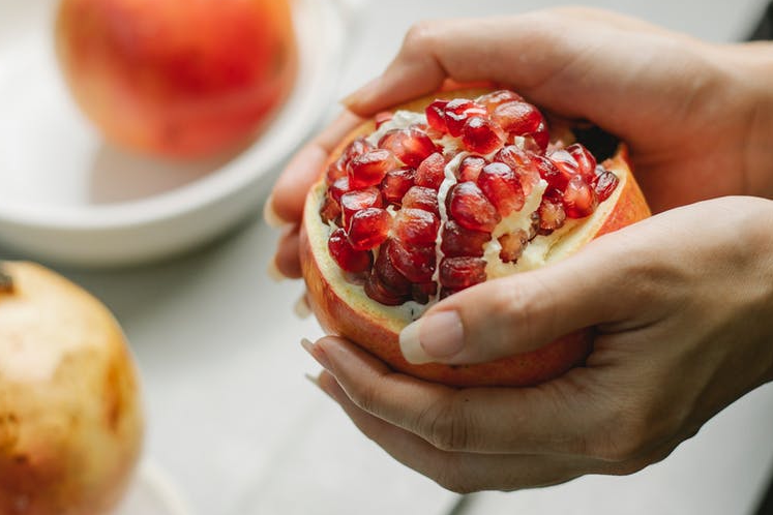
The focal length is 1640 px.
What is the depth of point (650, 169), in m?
0.513
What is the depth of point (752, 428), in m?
0.538
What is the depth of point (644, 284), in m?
0.401
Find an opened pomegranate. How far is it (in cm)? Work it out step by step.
Position in the image: (454, 221)
Edges: (305, 276), (623, 155)
Span in pixels = sqrt((623 - 305)^2 + (276 - 155)^2) = 340 px
Physical span ≈ 8.8 cm
Depth = focal length * physical span / span in pixels = 1640 * 8.8 / 340 = 42.4 cm
